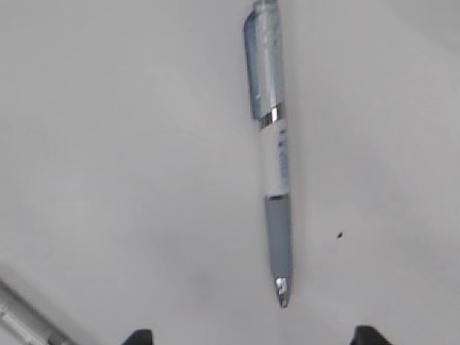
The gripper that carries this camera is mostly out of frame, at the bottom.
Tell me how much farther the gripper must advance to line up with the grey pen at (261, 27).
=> Roughly 146 mm ahead of the tips.
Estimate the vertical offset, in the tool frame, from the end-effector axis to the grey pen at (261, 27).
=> Move the gripper 61 mm up.
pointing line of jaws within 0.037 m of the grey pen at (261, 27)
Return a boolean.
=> false
